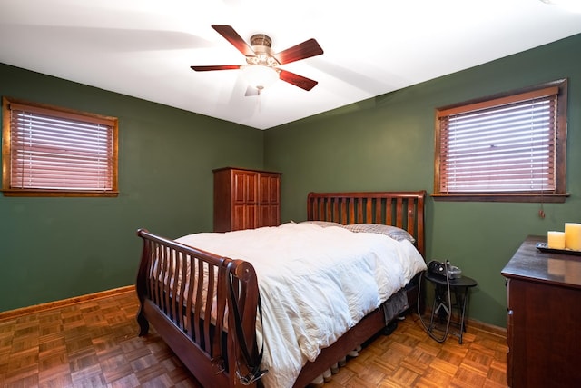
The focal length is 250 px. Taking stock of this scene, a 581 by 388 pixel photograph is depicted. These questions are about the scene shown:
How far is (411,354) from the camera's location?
203cm

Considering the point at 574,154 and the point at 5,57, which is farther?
the point at 5,57

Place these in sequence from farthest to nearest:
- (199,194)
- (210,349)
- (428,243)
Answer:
1. (199,194)
2. (428,243)
3. (210,349)

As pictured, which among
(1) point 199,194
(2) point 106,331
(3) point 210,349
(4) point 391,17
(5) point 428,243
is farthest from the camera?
(1) point 199,194

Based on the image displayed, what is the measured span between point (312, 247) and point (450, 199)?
165cm

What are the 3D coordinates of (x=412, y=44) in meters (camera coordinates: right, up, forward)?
(1.04, 1.27, 2.16)

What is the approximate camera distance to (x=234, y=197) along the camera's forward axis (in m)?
3.82

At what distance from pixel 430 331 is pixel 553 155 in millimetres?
1834

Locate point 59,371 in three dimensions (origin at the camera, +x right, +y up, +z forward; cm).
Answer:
(-167, -128, 183)

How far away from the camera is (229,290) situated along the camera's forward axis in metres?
1.20

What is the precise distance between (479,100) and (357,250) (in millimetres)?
1945

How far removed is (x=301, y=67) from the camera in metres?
2.54

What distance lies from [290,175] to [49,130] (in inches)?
124

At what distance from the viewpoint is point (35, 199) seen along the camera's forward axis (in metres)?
2.73

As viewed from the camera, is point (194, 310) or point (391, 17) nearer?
point (194, 310)

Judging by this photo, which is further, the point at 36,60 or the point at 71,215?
the point at 71,215

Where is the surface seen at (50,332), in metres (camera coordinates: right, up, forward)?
(-2.22, -1.27, 2.34)

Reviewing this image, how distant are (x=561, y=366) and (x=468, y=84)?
8.14 ft

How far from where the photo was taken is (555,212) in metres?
2.11

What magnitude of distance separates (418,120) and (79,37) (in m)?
3.34

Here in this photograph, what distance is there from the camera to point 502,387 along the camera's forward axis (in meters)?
1.67

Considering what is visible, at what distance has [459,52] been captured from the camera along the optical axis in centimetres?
227

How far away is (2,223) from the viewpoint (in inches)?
101
